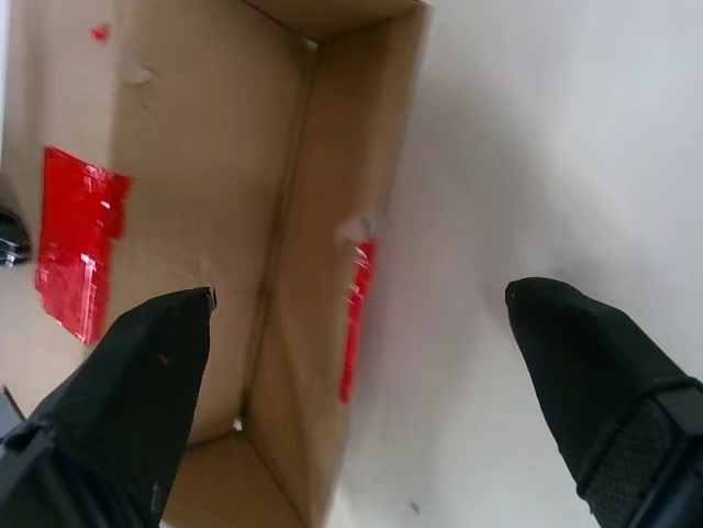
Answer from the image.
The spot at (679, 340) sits 8.7 centimetres from the camera.
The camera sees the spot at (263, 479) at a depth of 13.7 centimetres.
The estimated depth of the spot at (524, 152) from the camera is 10.6 centimetres.
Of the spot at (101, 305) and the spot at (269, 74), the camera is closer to the spot at (101, 305).
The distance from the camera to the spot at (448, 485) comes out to 12.0 centimetres.
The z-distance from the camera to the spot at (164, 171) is 10.6 centimetres.
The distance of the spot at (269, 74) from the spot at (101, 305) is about 7.8 centimetres.
